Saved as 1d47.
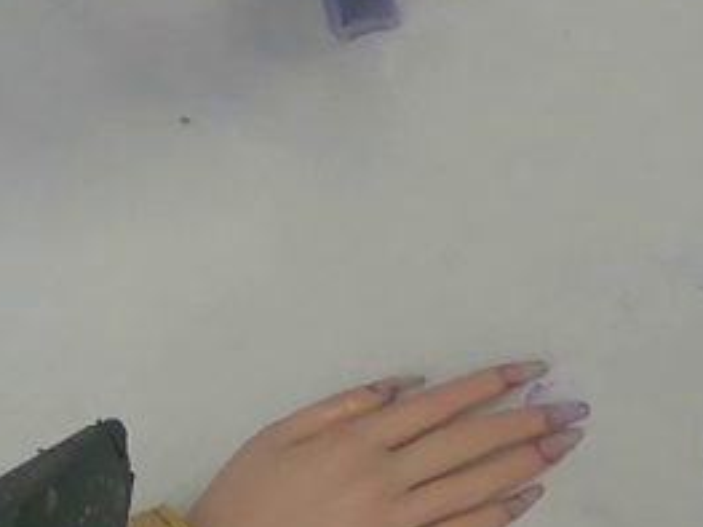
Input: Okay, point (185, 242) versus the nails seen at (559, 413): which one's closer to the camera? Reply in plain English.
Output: The nearer one is the nails seen at (559, 413).
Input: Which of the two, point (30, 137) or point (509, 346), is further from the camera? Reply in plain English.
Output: I think point (30, 137).
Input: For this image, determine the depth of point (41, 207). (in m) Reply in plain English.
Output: Roughly 0.55 metres.
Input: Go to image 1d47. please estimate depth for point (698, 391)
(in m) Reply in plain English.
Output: Somewhere near 0.45 metres.
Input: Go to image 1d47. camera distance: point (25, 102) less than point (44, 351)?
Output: Nope.
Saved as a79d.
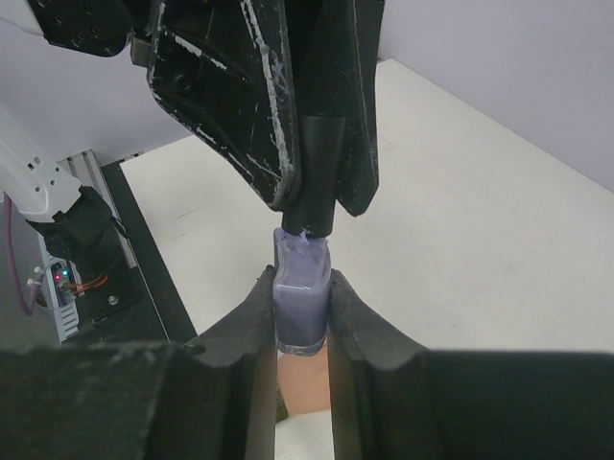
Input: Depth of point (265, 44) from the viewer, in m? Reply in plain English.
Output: The depth is 0.10 metres.
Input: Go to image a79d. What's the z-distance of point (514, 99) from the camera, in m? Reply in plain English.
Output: That's 0.73 metres.
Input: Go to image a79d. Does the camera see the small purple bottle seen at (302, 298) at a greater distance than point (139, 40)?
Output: Nope.
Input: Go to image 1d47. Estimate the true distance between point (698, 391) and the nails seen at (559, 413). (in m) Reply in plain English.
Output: I'd say 0.06 metres.
